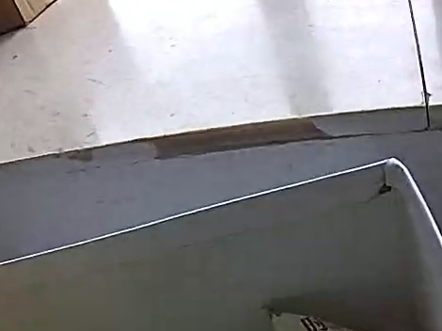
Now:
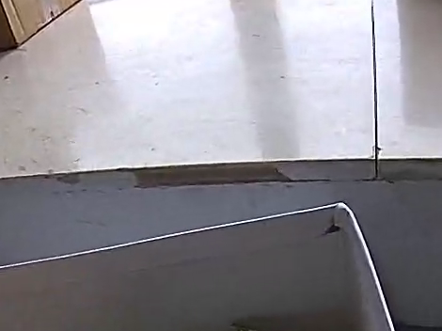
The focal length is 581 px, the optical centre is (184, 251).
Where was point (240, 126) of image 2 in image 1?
[268, 82]
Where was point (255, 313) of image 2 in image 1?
[297, 291]
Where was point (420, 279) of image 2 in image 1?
out of view
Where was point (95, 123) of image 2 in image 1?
[110, 94]
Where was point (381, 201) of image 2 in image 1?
[435, 154]
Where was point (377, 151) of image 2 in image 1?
[427, 97]
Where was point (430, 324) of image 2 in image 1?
out of view
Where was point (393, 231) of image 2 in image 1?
out of view
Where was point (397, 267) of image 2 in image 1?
out of view
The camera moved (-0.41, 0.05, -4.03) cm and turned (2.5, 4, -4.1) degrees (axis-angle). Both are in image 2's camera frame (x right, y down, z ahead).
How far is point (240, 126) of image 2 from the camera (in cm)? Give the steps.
Same point in image 1: (268, 82)
Lens distortion: too large to triangulate
Depth by eye: about 35.8 cm
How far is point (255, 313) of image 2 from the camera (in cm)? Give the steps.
Same point in image 1: (297, 291)
Lens distortion: small
With the camera's turn undone = (297, 291) rotated by (-2.5, -4, 4.1) degrees = (252, 322)
Parallax in y = 322 - 313 = 9 px, too small to triangulate
Depth by eye: about 32.0 cm
